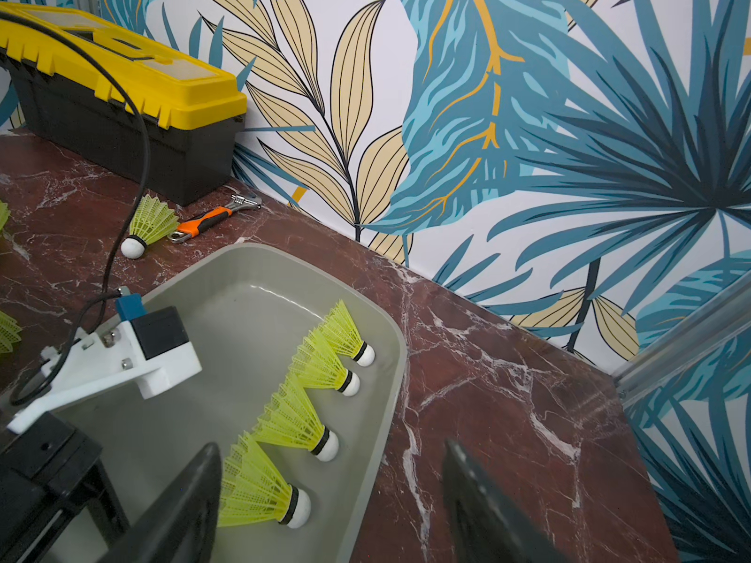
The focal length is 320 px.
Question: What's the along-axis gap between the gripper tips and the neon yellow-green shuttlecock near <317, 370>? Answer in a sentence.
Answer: The fingertips would draw even with the neon yellow-green shuttlecock near <317, 370> after a forward move of 19 cm.

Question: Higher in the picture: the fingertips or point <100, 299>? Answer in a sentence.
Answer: In the picture, point <100, 299> appears higher than the fingertips.

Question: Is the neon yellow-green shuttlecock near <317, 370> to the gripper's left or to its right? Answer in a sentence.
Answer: Measured against the claw, the neon yellow-green shuttlecock near <317, 370> lies left.

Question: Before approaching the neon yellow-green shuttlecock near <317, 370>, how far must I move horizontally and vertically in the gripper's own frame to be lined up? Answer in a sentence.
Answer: The in-plane displacement from the gripper axis to the neon yellow-green shuttlecock near <317, 370> amounts to 2 cm to the left and 14 cm down.

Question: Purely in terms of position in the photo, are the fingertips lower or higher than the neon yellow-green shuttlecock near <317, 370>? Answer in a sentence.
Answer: The fingertips are lower in the photo.

